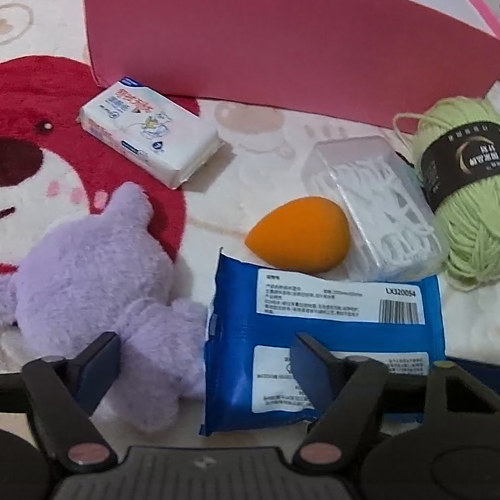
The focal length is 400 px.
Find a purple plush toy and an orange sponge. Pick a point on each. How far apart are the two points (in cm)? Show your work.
Purple plush toy: at (98, 275), depth ≈ 15.5 cm
Orange sponge: at (304, 237), depth ≈ 18.4 cm
Offset across the image ≈ 9.2 cm
Depth offset = 18.4 − 15.5 = 2.9 cm
Distance = √(offset across the image² + depth offset²) = √(9.2² + 2.9²) = 9.6 cm
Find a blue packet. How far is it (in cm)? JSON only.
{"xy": [260, 306], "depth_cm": 17.1}
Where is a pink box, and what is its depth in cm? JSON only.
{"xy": [348, 19], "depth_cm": 18.9}
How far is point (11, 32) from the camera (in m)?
0.282
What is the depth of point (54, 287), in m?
0.150
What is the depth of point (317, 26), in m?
0.196
